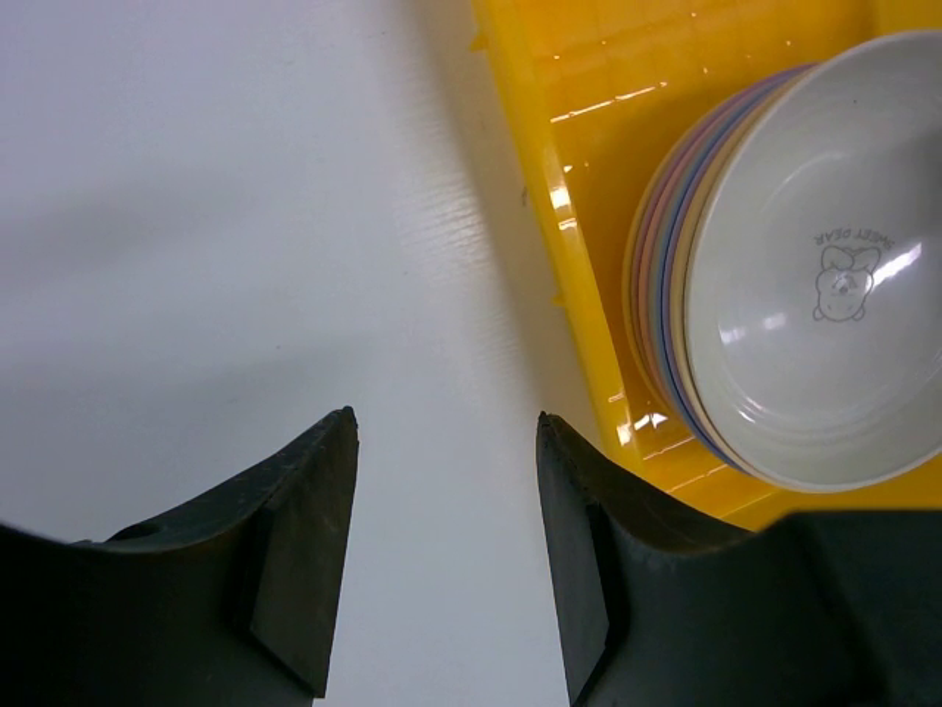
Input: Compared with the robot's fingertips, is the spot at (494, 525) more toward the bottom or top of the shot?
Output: bottom
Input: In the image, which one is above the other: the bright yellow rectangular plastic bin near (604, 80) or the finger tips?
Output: the bright yellow rectangular plastic bin near (604, 80)
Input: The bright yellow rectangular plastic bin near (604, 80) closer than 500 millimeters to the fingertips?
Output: yes
